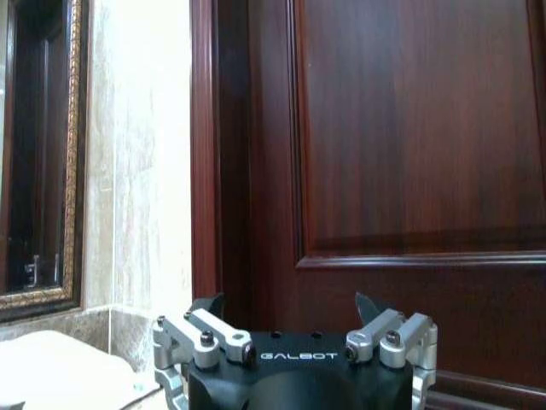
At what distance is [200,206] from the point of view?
60.2 cm

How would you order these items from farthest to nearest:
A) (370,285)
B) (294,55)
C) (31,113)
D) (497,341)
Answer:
(31,113), (294,55), (370,285), (497,341)

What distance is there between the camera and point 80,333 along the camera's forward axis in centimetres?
74.4

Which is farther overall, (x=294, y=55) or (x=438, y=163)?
(x=294, y=55)

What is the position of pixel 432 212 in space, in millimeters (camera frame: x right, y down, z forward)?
(265, 7, 466)

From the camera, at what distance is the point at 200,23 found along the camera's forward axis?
0.637 metres

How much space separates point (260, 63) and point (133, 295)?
584mm

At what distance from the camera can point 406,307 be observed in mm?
477

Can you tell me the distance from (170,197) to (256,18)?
0.409 meters

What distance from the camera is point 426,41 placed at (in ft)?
1.598

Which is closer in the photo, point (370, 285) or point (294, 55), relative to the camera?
point (370, 285)

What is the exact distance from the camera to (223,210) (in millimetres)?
605

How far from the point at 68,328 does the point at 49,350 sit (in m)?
0.091

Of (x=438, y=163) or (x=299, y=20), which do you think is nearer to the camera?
(x=438, y=163)

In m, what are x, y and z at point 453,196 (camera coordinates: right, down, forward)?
(0.291, -0.012, 0.451)

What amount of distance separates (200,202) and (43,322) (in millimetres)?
480

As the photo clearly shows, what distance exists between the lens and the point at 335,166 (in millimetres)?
569

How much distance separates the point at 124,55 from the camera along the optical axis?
0.905 m

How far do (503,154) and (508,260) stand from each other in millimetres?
120

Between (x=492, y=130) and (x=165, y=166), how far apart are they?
0.697 metres

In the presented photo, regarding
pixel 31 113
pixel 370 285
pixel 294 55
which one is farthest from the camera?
pixel 31 113

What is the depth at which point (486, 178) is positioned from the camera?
16.84 inches

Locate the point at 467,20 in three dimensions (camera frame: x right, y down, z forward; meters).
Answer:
(0.316, -0.229, 0.455)
